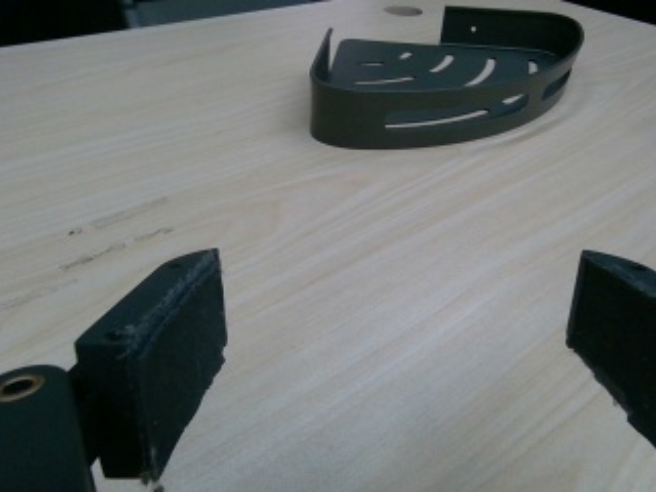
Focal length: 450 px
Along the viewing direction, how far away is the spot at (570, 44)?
Estimated at 39.5 cm.

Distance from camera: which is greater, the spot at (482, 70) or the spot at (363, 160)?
That's the spot at (482, 70).

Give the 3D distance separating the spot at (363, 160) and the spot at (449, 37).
About 24.9 cm.

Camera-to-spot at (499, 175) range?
I'd say 27.8 cm.

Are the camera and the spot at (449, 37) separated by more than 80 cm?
Nope.

